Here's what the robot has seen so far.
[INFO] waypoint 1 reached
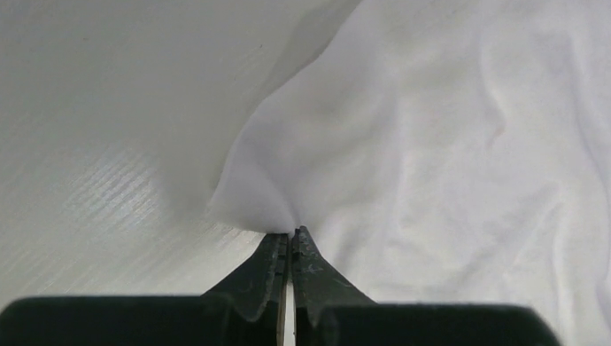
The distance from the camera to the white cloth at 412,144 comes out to 15.3 cm.
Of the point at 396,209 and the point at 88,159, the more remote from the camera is the point at 396,209.
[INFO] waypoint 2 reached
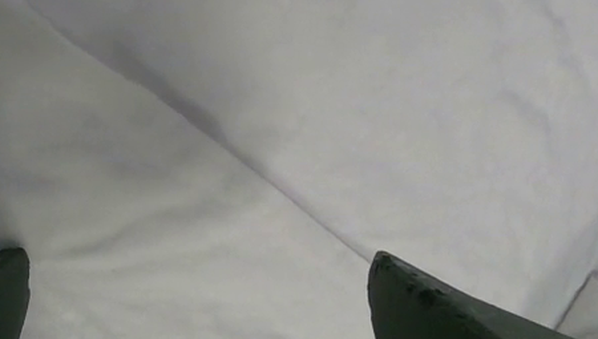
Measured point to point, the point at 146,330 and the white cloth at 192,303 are 1.7 cm apart.
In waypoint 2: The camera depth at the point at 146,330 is 18.0 cm.
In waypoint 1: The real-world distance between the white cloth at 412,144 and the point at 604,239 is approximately 15.9 cm.
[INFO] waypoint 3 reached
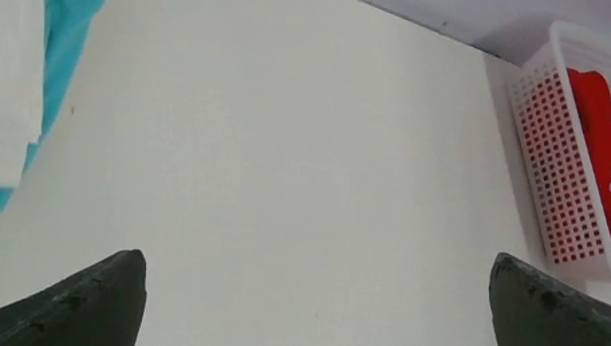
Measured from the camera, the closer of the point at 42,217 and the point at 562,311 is the point at 562,311.
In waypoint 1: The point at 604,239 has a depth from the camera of 22.5 cm.
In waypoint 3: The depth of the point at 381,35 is 66.7 cm.
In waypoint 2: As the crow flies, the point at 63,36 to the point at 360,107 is 10.3 cm.
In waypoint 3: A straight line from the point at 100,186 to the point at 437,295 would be 35.6 cm long.
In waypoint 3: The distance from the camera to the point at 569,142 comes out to 67.9 cm.
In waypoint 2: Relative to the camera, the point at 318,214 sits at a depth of 20.8 cm.
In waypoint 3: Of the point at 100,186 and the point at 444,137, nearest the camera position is the point at 100,186.
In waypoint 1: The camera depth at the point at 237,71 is 12.3 cm.
